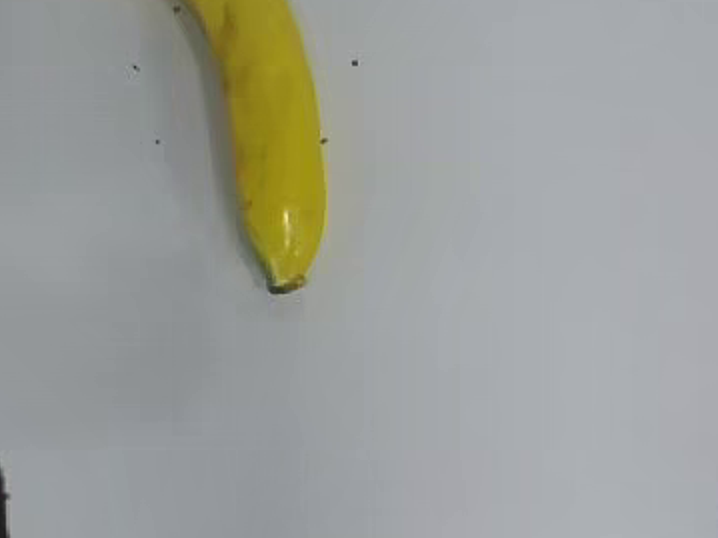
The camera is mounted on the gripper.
Along the viewing direction, how far away is the banana @ (235, 61)? Answer: about 330 millimetres
Depth reading at point (109, 23)? Answer: about 357 millimetres
What is the distance between the camera and point (707, 423)? Answer: about 352 millimetres
